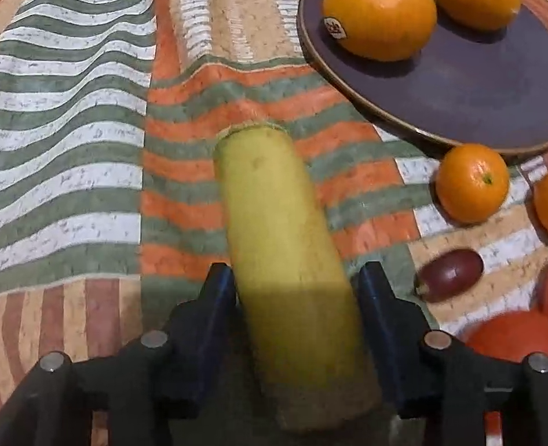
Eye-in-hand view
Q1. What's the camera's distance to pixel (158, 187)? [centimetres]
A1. 14.3 cm.

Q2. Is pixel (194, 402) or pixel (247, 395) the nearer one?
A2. Pixel (194, 402).

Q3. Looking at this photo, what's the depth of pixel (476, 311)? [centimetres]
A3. 12.3 cm.

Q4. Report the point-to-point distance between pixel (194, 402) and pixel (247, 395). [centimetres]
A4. 4.7 cm.

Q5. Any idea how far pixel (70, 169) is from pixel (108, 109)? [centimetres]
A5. 3.8 cm.

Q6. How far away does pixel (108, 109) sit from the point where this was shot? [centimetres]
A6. 15.2 cm.

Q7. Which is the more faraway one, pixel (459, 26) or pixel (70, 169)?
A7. Pixel (459, 26).

